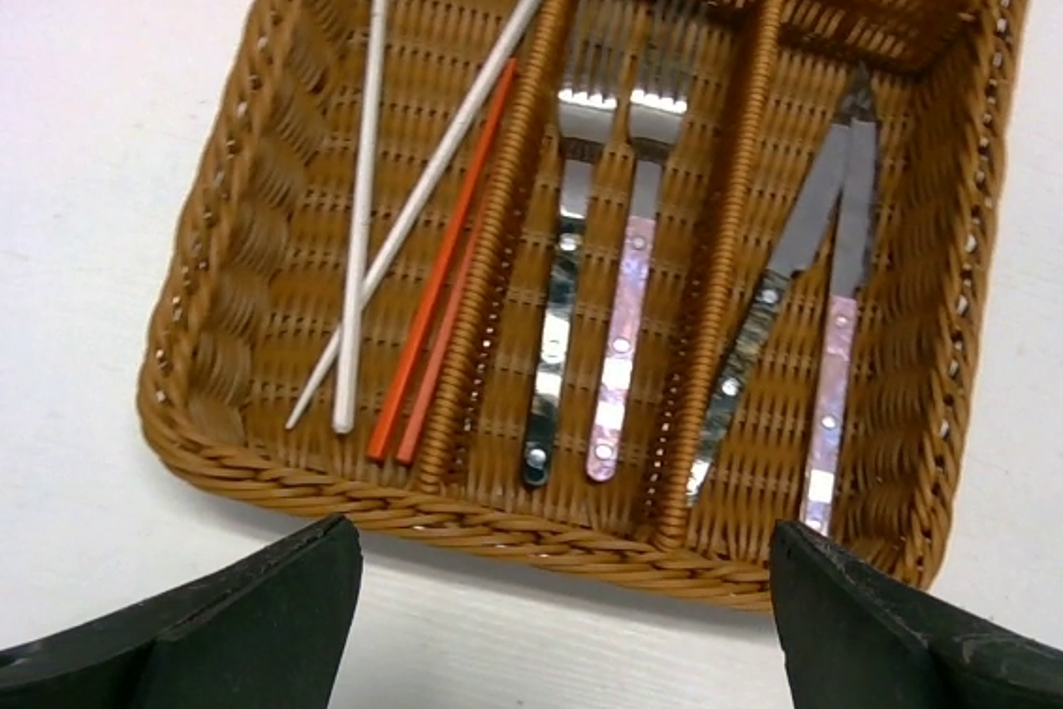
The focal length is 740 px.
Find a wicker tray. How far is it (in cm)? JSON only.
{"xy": [198, 399], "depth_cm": 25.9}
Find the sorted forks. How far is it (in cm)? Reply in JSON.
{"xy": [627, 279], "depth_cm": 31.8}
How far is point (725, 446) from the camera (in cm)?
32.2
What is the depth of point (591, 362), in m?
0.32
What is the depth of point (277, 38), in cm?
26.7
